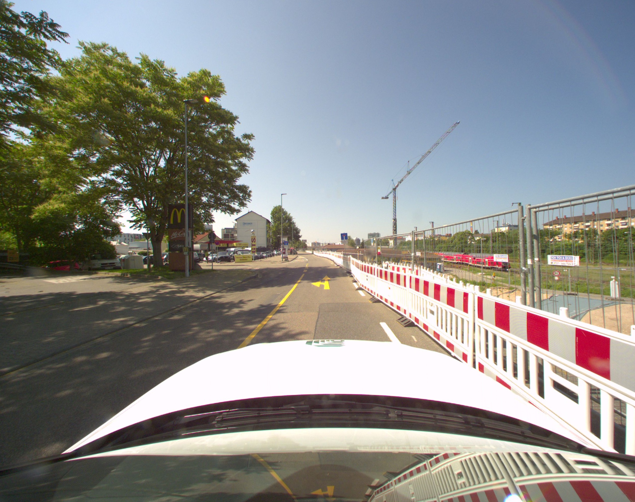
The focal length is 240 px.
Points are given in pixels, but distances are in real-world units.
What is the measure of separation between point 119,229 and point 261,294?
20937mm

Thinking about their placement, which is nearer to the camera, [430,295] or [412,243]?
[430,295]

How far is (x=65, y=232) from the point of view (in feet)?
61.2

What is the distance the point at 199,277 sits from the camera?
1384 cm

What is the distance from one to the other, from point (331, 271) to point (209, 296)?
349 inches

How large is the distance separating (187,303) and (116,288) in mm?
4616

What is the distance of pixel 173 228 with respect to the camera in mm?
15112

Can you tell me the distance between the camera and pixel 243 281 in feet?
43.1

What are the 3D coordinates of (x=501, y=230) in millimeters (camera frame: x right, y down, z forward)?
(2204, -236, 2911)

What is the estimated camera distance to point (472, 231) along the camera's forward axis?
3.51 metres

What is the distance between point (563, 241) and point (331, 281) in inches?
381

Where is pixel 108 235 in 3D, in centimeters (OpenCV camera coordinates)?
(-1813, -118, 2022)

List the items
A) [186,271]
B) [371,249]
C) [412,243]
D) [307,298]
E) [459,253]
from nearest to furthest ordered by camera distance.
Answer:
[459,253] → [412,243] → [307,298] → [371,249] → [186,271]

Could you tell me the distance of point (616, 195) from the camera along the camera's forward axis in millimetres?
1953

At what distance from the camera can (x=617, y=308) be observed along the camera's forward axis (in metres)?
12.5

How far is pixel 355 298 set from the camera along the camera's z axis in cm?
756

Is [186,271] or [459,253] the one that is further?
[186,271]

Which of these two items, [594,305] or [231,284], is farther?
[594,305]

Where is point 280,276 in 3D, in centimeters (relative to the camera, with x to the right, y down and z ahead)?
(-264, 168, 1507)

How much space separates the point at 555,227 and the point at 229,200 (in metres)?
19.8

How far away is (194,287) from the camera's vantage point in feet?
34.0

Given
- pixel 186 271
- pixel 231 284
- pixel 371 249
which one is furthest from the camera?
pixel 186 271

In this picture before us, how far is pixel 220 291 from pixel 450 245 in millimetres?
9043
